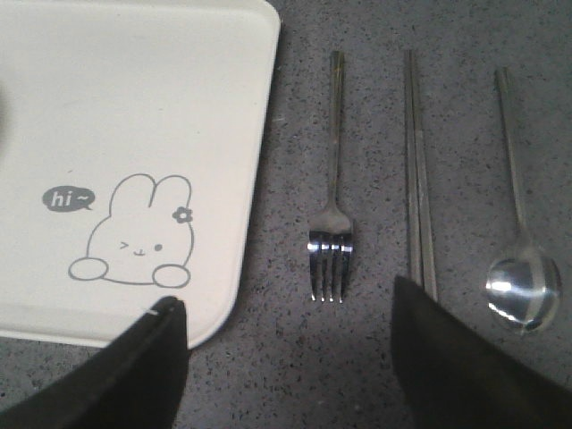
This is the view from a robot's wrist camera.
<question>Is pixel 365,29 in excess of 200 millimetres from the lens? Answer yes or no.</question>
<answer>Yes.</answer>
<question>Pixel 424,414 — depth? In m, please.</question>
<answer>0.097 metres.</answer>
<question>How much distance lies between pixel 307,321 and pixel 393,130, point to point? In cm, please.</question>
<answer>13.7 centimetres.</answer>
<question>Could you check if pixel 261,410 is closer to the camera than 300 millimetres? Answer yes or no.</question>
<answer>Yes.</answer>
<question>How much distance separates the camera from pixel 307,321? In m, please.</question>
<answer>0.228 metres.</answer>
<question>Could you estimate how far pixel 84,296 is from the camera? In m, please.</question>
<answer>0.237 metres.</answer>
